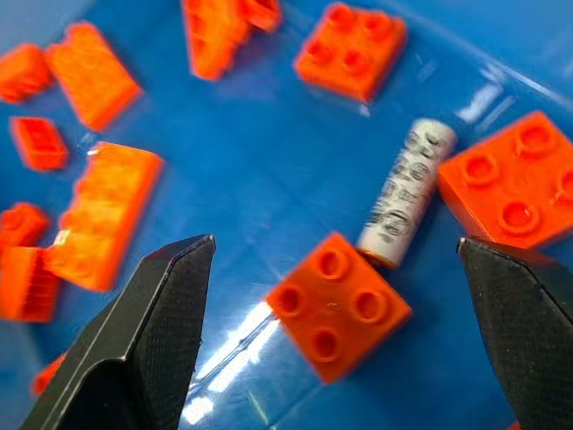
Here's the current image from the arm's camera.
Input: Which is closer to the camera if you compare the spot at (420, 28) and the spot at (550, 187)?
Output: the spot at (550, 187)
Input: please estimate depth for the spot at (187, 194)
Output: 17.0 cm
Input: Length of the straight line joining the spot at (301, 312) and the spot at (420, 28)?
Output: 11.7 cm
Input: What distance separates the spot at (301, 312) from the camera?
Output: 11.7 cm
